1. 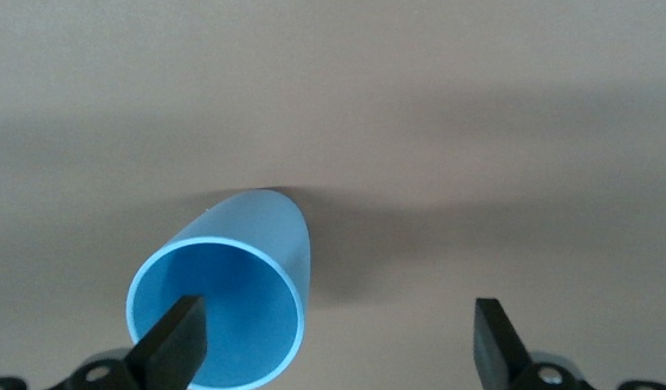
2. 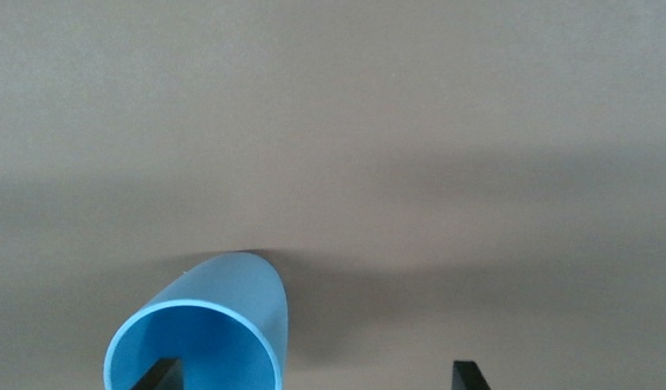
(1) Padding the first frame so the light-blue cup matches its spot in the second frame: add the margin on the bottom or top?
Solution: top
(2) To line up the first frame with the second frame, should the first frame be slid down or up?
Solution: down
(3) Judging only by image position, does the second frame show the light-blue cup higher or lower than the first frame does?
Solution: lower
